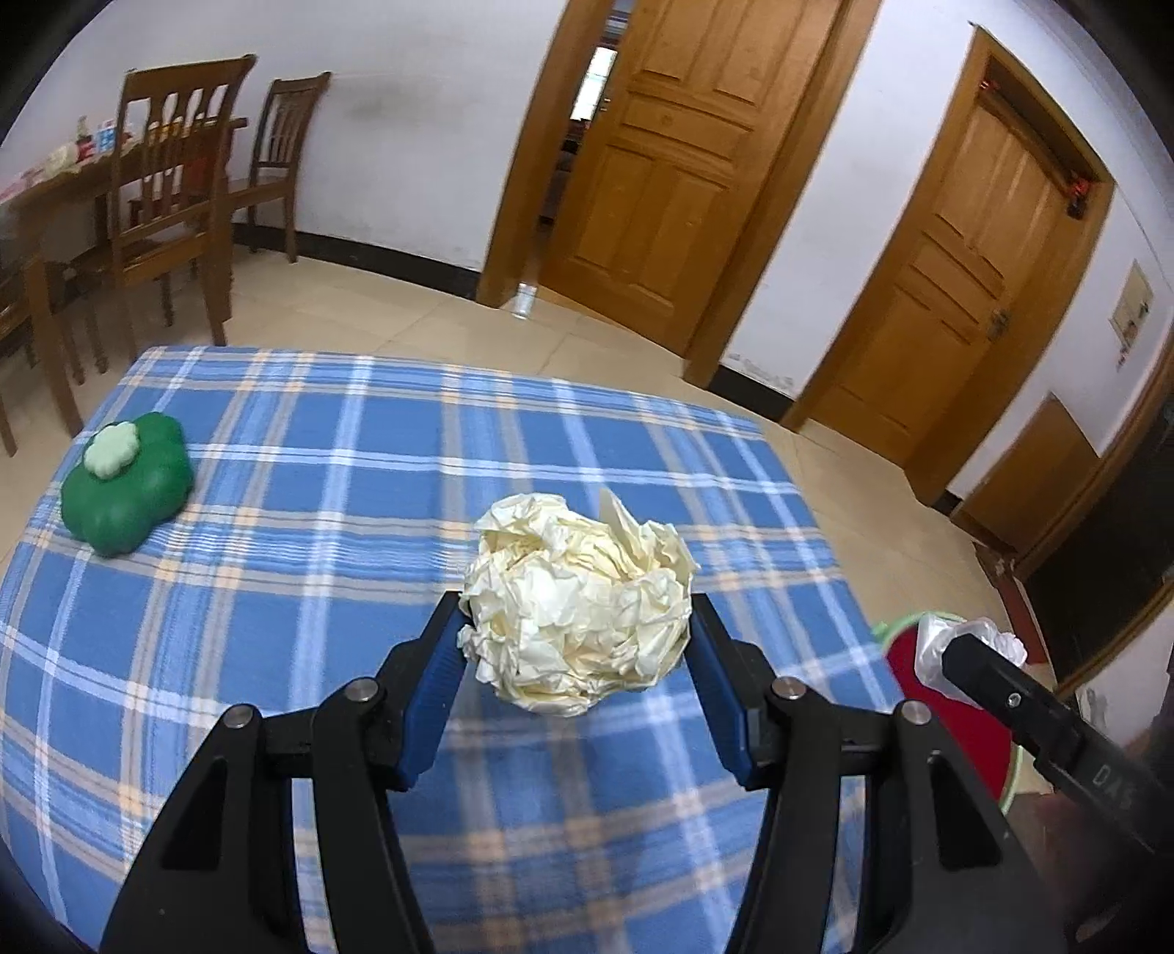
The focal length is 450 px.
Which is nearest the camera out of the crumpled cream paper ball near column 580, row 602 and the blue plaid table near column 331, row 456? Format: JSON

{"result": "crumpled cream paper ball"}

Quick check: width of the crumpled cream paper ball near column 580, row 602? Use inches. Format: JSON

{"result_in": 2.1}

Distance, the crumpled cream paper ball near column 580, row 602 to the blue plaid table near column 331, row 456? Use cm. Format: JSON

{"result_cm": 20.1}

